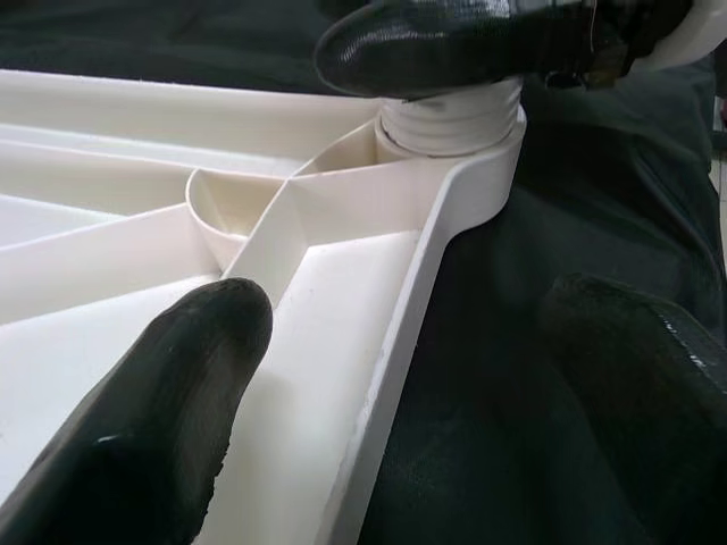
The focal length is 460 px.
pixel (203, 391) camera distance ... 6.6 centimeters
pixel (562, 358)/pixel (109, 262) farther from lens ... pixel (109, 262)
pixel (109, 262)–pixel (684, 154) distance ... 20.4 centimeters
distance pixel (301, 337) to pixel (203, 391) ... 6.8 centimeters
